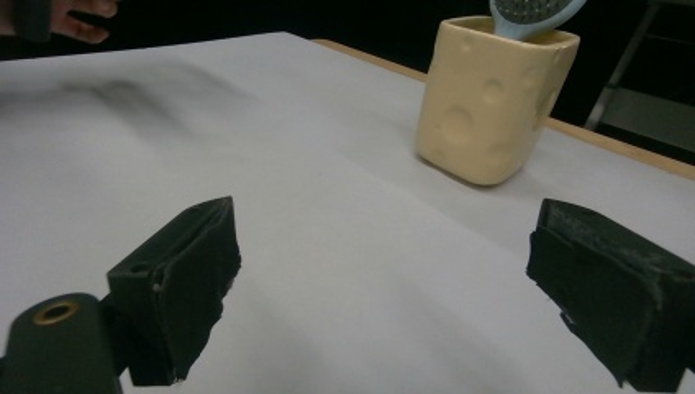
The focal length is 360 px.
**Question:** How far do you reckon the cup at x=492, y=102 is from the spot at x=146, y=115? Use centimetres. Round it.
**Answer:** The distance is about 31 centimetres.

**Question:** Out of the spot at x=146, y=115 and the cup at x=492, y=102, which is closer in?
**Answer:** Closer: the cup at x=492, y=102

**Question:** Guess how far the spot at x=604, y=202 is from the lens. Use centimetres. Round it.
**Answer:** It's roughly 29 centimetres from the lens.

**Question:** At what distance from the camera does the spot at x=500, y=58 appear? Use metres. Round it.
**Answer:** About 0.23 metres.

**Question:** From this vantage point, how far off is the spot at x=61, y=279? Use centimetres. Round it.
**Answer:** Looks like 18 centimetres.

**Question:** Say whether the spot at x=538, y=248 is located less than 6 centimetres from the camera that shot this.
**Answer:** No.

